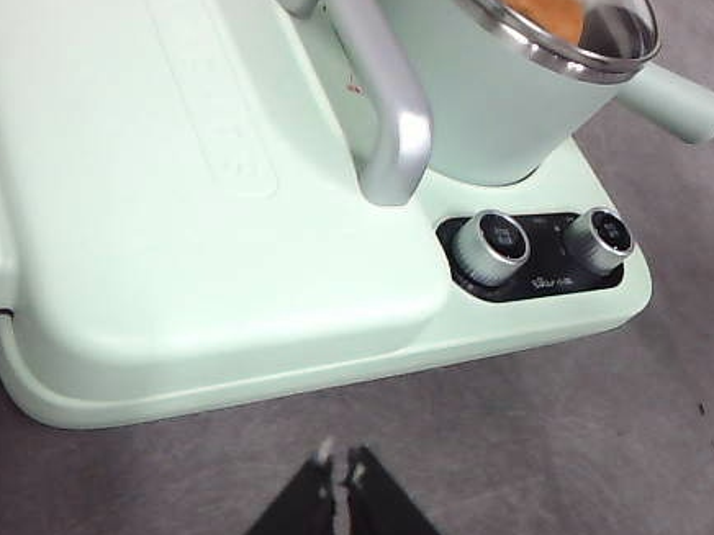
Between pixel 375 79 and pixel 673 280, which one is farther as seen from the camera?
pixel 673 280

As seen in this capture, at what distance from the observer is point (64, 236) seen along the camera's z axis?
23.3 cm

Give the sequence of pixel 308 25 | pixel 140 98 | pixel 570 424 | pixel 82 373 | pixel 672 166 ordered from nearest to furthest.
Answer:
pixel 82 373 < pixel 140 98 < pixel 308 25 < pixel 570 424 < pixel 672 166

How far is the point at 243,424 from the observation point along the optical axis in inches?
12.73

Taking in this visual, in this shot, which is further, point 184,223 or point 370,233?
point 370,233

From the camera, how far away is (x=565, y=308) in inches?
14.94

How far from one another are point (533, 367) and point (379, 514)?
1.153 feet

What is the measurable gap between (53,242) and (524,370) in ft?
0.921

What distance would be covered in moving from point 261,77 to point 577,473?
0.262 metres

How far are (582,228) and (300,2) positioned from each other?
0.187 meters

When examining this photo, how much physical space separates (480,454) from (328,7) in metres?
0.225

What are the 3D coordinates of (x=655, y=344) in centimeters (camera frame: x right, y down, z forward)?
(19.8, 5.1, 49.8)

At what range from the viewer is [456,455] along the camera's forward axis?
14.49 inches

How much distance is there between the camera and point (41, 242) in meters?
0.229

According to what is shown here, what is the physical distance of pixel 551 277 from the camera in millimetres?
387

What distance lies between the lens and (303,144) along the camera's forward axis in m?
0.307

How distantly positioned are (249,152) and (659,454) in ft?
1.003

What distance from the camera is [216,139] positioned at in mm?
286

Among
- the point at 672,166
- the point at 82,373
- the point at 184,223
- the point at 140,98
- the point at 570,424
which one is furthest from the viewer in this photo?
the point at 672,166

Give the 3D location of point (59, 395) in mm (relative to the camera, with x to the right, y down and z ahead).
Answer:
(-95, 41, 236)

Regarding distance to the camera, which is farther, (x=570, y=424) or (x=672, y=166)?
(x=672, y=166)

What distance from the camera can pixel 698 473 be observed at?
445 mm

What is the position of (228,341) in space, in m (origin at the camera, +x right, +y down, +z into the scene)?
(-0.042, 0.024, 0.241)
